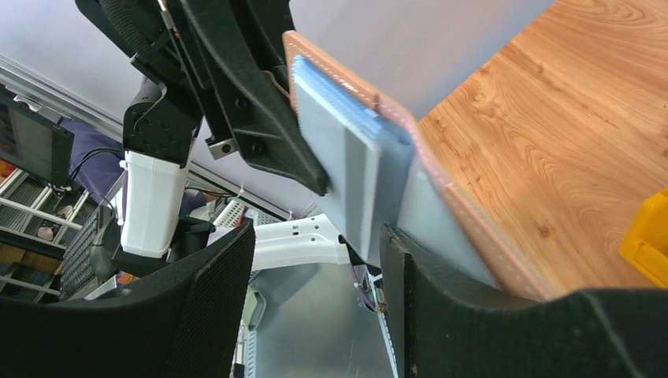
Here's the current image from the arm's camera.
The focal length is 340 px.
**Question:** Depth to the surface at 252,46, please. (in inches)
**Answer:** 7.2 inches

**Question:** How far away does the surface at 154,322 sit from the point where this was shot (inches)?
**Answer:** 2.5 inches

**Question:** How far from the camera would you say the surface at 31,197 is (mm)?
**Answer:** 3456 millimeters

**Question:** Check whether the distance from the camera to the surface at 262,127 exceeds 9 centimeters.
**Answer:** yes

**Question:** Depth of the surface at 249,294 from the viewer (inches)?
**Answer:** 31.6 inches

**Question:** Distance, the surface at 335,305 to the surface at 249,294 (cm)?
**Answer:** 27.8 centimeters

